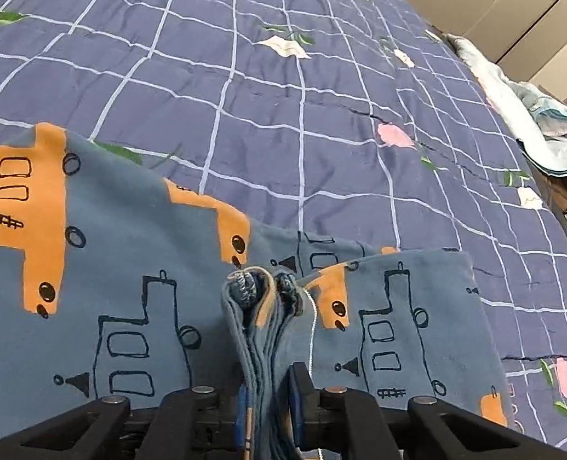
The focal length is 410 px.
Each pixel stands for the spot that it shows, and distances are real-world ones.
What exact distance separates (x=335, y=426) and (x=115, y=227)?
5.12 inches

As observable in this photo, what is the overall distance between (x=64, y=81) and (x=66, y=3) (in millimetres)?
120

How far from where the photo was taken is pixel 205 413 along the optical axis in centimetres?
9.3

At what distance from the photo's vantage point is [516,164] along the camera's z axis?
0.492 meters

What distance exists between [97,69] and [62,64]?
2.5cm

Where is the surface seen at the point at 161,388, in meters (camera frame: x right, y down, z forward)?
(-0.047, 0.060, 0.144)

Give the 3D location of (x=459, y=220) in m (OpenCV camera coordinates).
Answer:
(0.149, -0.011, 0.326)

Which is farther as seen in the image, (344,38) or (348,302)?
(344,38)

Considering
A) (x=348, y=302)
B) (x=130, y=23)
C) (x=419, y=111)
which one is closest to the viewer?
(x=348, y=302)

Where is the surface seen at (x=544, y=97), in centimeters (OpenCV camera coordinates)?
(74.7, -40.4, 96.4)

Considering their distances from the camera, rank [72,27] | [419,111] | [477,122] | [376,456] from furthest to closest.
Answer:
1. [477,122]
2. [419,111]
3. [72,27]
4. [376,456]

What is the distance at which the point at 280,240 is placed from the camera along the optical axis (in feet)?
0.745

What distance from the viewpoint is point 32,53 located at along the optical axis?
22.0 centimetres

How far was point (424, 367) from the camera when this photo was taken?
0.200m

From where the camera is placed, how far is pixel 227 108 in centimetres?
28.3

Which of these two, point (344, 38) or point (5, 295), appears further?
point (344, 38)

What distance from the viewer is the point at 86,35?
257 millimetres

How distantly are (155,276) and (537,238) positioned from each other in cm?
42.8

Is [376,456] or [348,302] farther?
[348,302]

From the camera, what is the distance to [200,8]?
14.46 inches

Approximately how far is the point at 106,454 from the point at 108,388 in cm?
7.4

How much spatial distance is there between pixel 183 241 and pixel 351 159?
164mm

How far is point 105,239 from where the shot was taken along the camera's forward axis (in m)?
0.167
